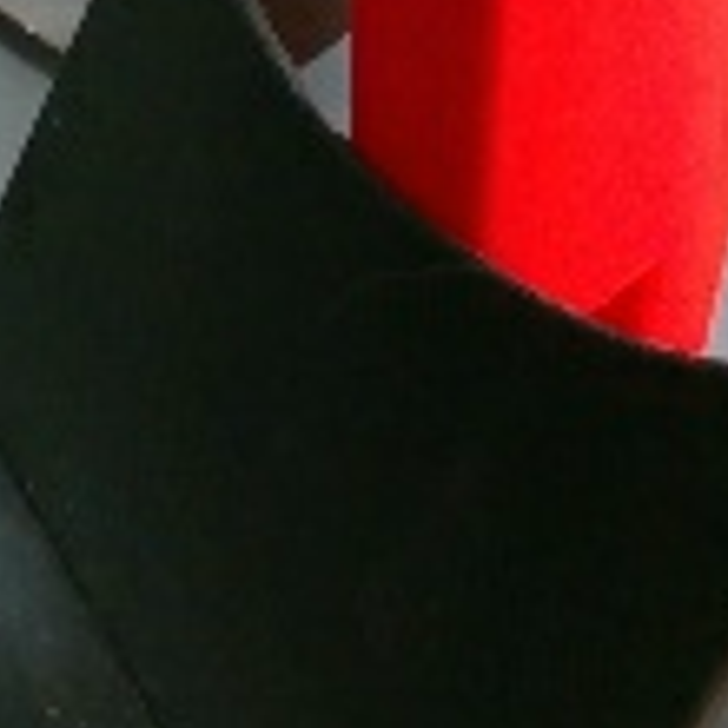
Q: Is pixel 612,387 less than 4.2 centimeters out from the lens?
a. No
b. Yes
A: a
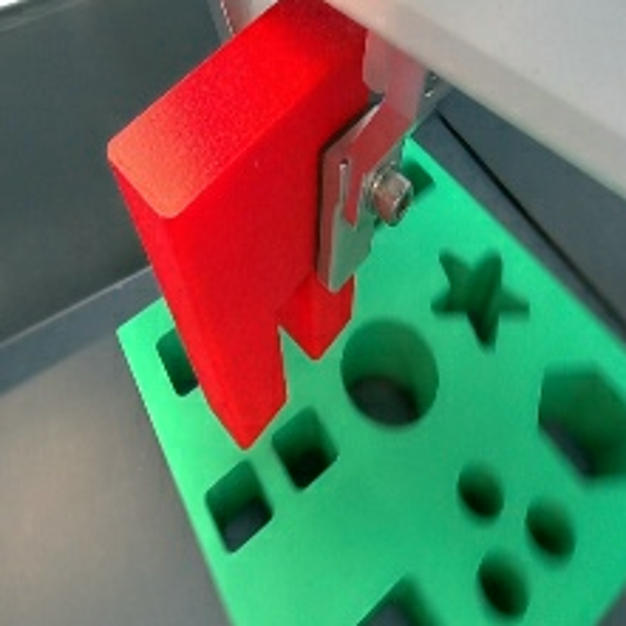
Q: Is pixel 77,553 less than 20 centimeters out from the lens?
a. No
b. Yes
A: a
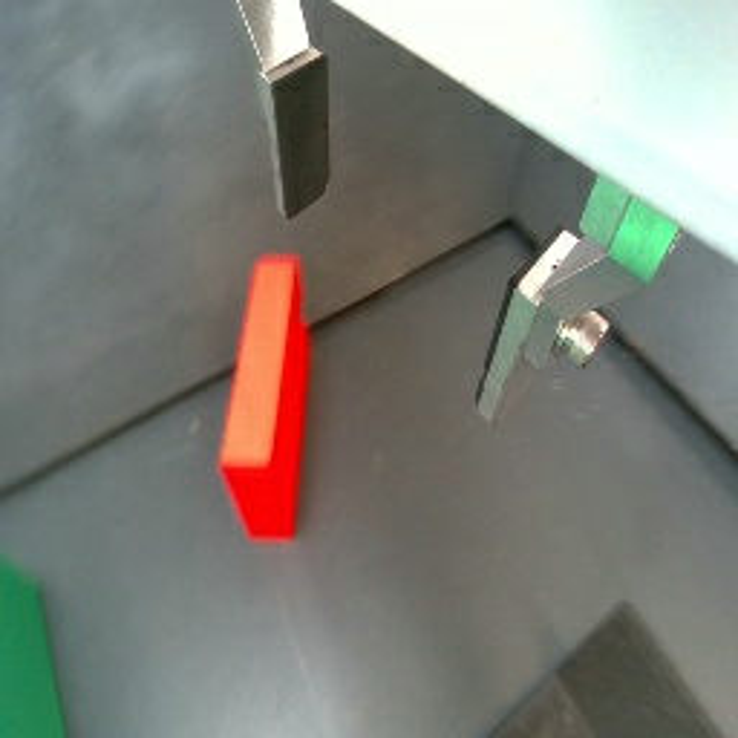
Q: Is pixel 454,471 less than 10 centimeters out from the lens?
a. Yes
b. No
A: b
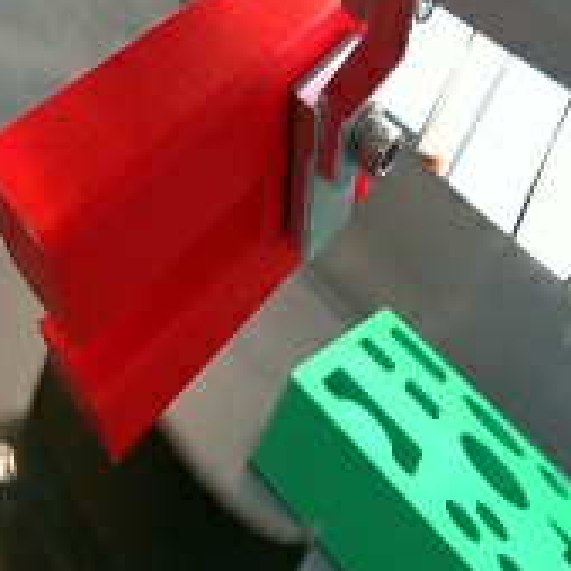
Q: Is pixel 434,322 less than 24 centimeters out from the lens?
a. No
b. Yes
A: a
